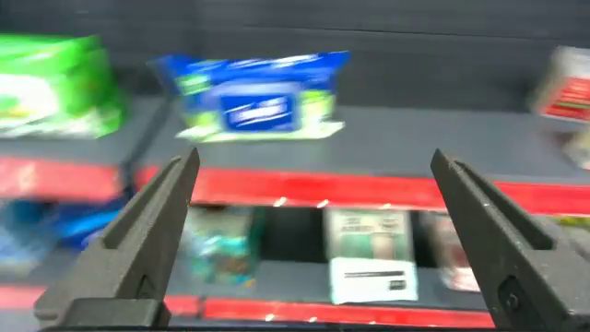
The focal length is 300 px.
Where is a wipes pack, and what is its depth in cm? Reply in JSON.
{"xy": [253, 92], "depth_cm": 33.3}
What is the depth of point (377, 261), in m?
0.636
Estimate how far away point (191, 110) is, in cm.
36.0
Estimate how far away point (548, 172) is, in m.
0.365
